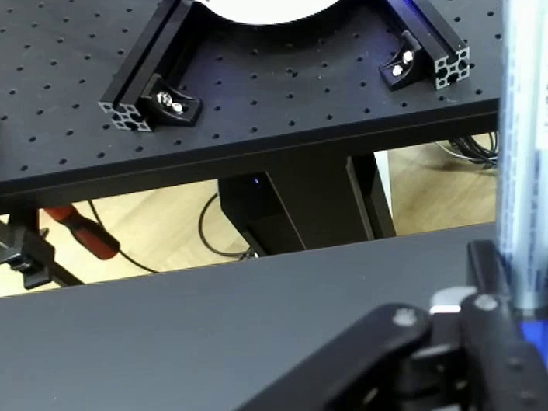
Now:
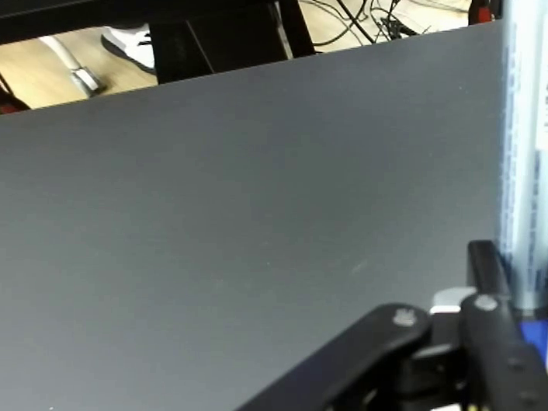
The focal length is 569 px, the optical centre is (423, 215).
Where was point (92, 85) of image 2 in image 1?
hidden
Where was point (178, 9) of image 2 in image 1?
[258, 171]
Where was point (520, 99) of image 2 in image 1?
moved
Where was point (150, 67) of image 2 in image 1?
hidden
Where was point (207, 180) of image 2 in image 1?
hidden
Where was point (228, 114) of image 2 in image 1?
[307, 302]
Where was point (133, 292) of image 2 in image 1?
out of view
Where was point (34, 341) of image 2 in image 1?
out of view
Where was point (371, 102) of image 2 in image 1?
hidden
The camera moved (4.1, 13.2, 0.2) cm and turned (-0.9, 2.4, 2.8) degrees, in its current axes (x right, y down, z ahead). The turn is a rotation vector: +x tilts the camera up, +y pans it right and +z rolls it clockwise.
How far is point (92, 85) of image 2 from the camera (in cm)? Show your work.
In image 1: hidden, so can't triangulate
Depth ≈ 149.0 cm
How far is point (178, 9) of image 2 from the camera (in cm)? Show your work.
In image 1: (258, 171)
Lens distortion: small
With the camera's turn undone = (258, 171) rotated by (0.9, -2.4, -2.8) degrees = (229, 170)
Disparity in y = 170 - 9 = 161 px
Pixels from centre = 170 - 215 = -45 px
Depth = (focal length * move down - pixels from centre * move ahead) / disparity = (569 * 13.2 - (-45) * 0.2) / 161 = (7510.8 - (-9)) / 161 = 7519.8 / 161 = 46.7 cm
